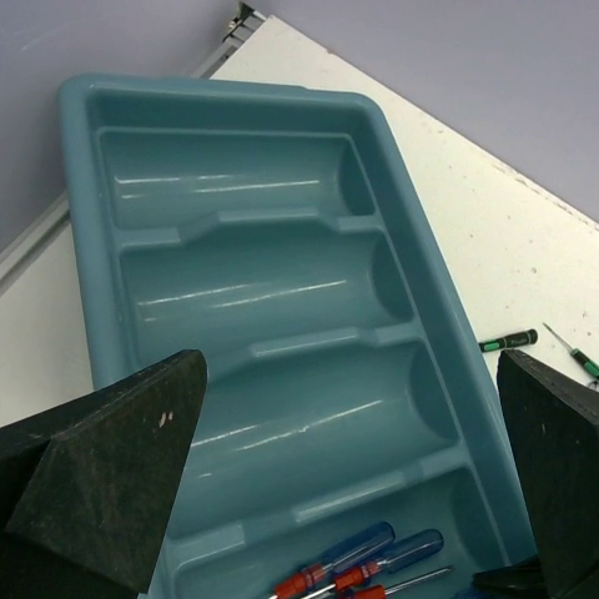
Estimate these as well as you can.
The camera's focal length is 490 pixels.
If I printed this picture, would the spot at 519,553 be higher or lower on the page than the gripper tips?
lower
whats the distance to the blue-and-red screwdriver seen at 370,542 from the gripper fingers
292 millimeters
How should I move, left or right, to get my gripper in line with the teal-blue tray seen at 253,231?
left
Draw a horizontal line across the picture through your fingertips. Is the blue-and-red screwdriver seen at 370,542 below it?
yes
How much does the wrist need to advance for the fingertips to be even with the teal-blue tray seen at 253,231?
234 millimeters
